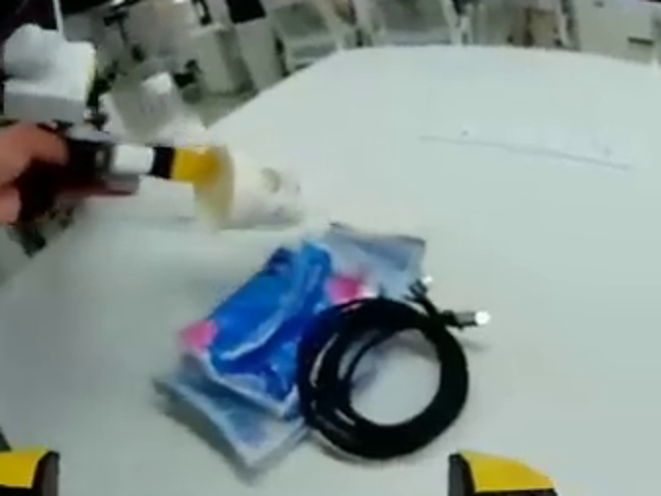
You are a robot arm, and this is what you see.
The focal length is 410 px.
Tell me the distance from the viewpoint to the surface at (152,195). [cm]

58.3

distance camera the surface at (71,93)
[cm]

23.4

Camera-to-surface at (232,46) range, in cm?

353.9

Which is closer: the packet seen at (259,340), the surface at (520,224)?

packet seen at (259,340)

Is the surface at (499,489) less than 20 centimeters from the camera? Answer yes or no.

yes

